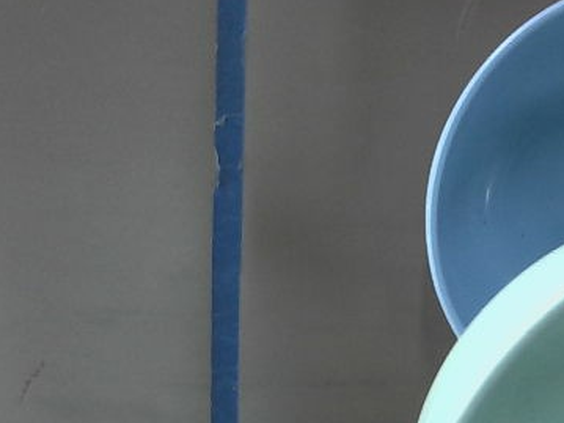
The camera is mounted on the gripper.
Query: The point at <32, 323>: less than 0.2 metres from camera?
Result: no
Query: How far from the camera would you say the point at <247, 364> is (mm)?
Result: 270 millimetres, roughly.
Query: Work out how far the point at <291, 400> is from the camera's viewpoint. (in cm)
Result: I'd estimate 27.2 centimetres.
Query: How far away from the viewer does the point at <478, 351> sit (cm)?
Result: Approximately 14.6 centimetres.
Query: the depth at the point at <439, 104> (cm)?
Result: Approximately 25.9 centimetres.
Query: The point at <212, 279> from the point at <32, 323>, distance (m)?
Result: It's about 0.066 metres.
